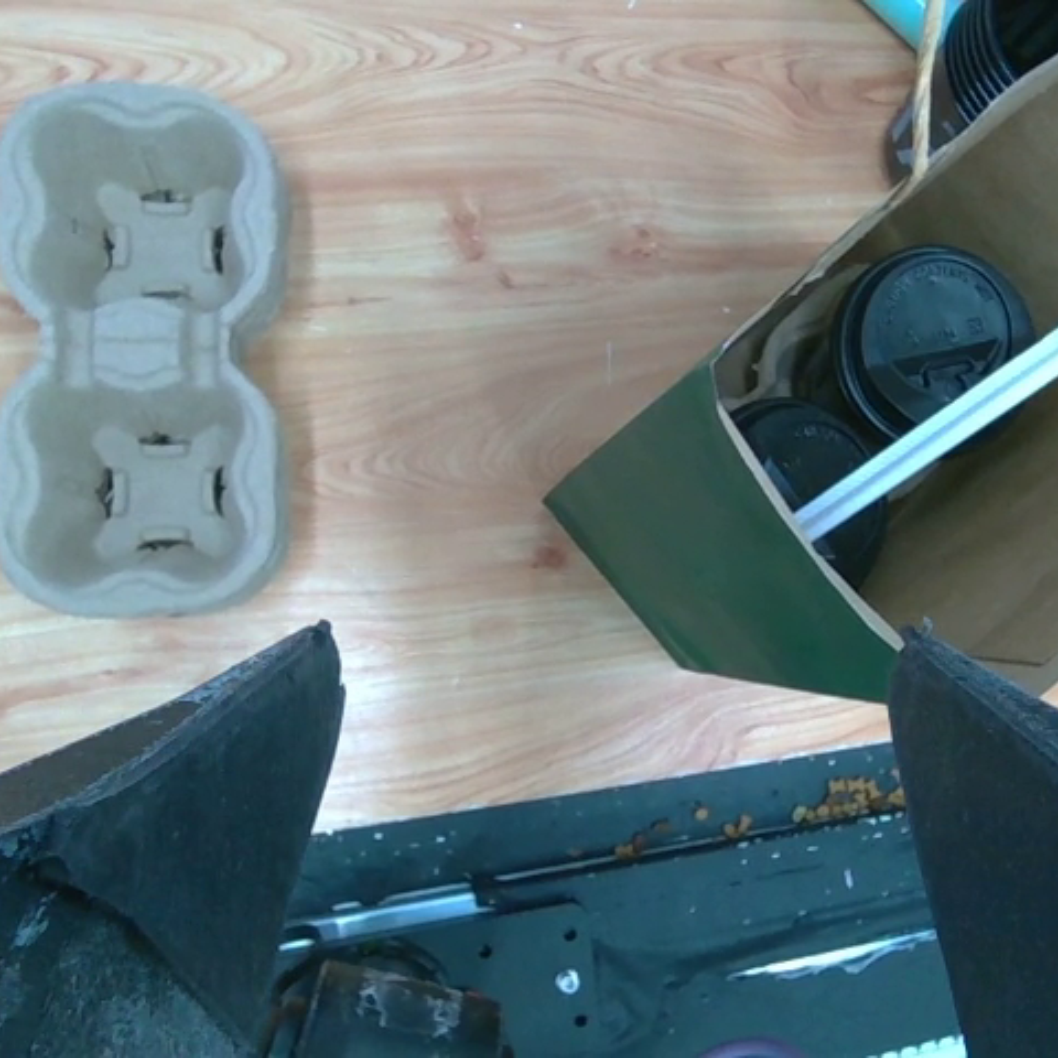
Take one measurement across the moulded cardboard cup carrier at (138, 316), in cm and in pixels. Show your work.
Real size ≈ 21.1 cm
Endpoints: (137, 614), (140, 87)
Size in pixels = √((140 - 137)² + (614 - 87)²) = 527 px
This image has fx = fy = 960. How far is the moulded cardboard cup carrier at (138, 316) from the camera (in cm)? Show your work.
Distance = focal length · real size / size in pixels = 960 · 21.1 / 527 = 38.4 cm
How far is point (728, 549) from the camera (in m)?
0.281
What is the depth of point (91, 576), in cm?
37.0
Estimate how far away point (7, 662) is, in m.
0.418
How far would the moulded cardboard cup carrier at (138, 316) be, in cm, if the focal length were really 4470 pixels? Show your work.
Distance = focal length · real size / size in pixels = 4470 · 21.1 / 527 = 179.0 cm
